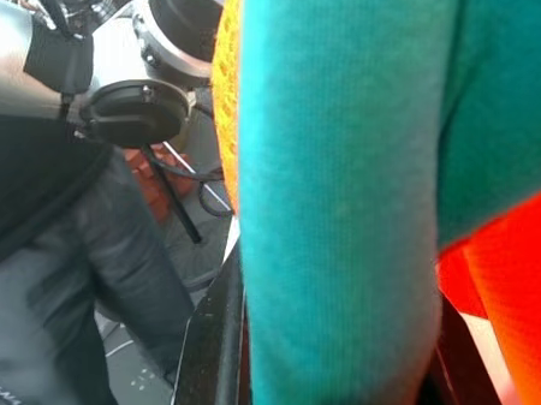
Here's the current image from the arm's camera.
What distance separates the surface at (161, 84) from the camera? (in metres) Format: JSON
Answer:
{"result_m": 0.277}
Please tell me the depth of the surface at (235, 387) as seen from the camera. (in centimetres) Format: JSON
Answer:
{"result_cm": 6.0}
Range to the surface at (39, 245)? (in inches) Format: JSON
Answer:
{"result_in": 22.1}
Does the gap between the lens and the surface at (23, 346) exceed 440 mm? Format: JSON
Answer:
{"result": true}
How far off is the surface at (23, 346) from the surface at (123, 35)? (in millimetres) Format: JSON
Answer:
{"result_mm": 467}
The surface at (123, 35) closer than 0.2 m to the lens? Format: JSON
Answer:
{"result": false}
